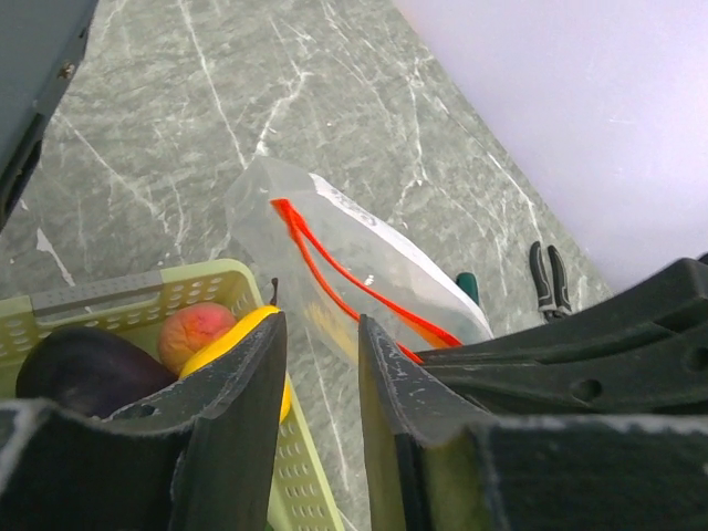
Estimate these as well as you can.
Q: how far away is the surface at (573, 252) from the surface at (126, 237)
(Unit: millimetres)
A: approx 590 mm
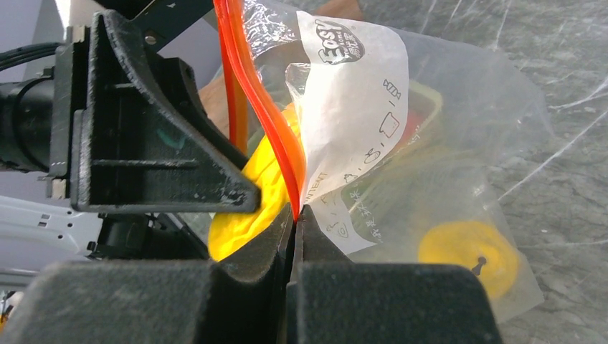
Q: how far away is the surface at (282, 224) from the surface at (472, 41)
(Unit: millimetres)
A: approx 433 mm
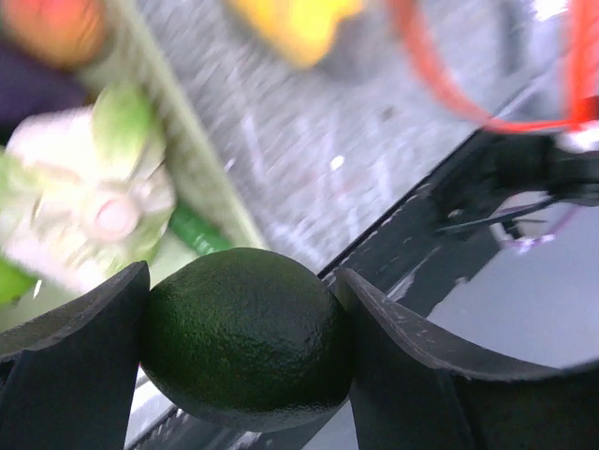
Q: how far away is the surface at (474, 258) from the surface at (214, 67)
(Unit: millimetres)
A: approx 342 mm
